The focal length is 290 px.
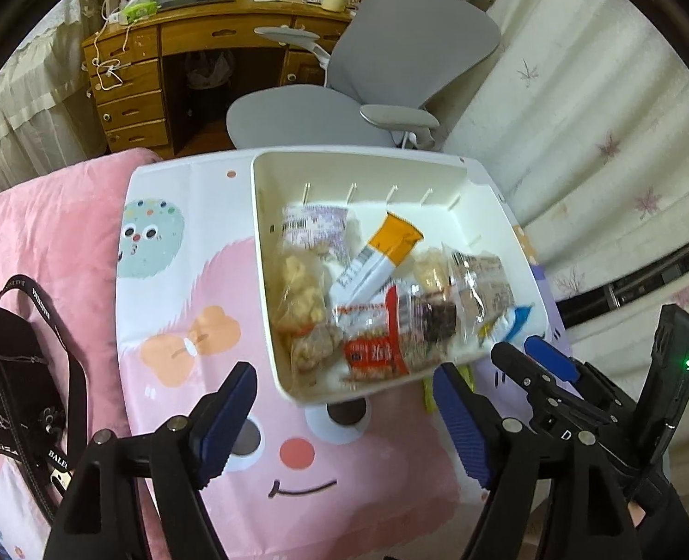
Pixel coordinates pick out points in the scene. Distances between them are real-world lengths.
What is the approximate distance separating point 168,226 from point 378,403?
31.2 centimetres

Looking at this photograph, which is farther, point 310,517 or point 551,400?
point 310,517

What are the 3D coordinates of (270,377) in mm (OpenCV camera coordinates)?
(-72, 94, 256)

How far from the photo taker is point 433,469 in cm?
25.4

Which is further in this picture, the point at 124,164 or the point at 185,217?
the point at 124,164

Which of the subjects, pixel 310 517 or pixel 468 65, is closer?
pixel 310 517

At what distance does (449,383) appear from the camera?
0.310 feet

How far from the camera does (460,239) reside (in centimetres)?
40.3

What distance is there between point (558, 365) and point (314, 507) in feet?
0.85

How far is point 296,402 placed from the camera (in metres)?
0.17

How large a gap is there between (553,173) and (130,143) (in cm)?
151.1

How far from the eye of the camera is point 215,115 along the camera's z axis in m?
1.24

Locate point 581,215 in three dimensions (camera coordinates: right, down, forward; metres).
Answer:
(0.402, -0.115, 0.350)

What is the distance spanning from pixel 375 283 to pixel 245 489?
0.24 m

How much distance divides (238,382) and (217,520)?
0.23 m

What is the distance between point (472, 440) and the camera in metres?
0.07

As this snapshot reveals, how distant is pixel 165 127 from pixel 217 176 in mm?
1004

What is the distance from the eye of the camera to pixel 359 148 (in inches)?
16.80

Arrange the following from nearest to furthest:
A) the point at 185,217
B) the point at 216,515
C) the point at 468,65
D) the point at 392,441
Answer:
the point at 216,515 → the point at 392,441 → the point at 185,217 → the point at 468,65

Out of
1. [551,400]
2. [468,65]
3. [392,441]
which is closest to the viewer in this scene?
[551,400]

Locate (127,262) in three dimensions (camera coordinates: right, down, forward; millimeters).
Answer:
(-249, -23, 257)

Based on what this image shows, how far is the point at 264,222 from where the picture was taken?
1.032ft

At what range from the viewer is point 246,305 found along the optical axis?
279 millimetres
